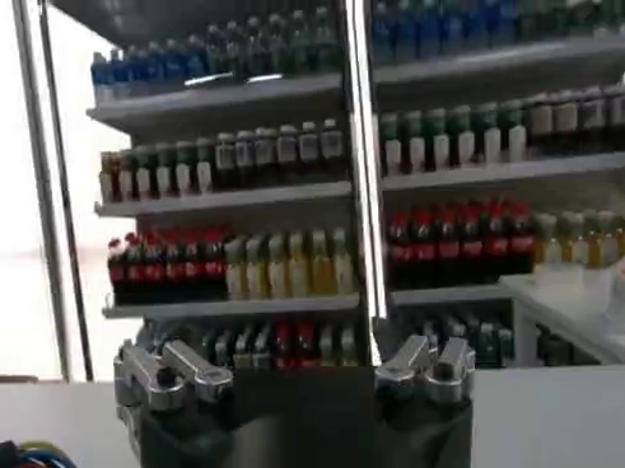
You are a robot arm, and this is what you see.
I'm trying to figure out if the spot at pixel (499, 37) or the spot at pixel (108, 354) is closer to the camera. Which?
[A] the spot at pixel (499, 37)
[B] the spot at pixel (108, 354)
[A] the spot at pixel (499, 37)
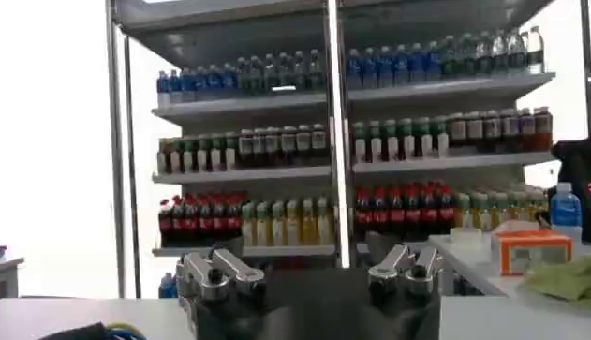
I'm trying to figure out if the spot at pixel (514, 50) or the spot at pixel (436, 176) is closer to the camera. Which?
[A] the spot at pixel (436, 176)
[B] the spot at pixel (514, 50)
[B] the spot at pixel (514, 50)
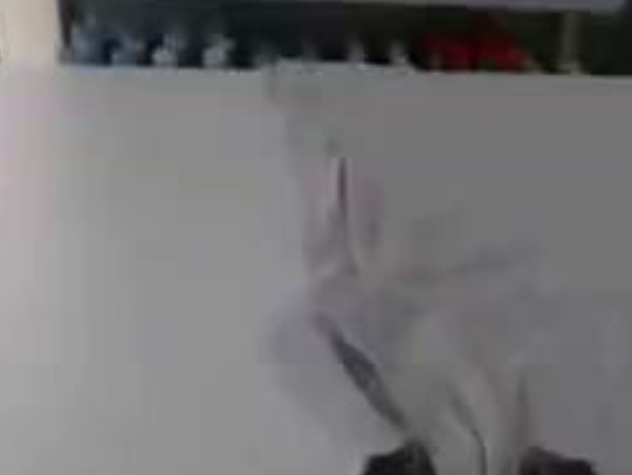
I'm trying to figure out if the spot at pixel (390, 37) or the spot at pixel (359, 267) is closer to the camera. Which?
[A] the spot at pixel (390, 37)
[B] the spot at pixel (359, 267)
[B] the spot at pixel (359, 267)
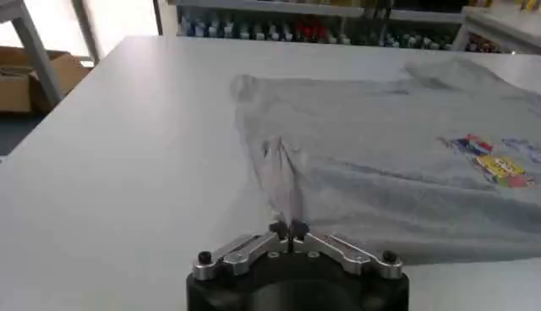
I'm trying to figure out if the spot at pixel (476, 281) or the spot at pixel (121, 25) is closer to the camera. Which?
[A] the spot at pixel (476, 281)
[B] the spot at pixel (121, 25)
[A] the spot at pixel (476, 281)
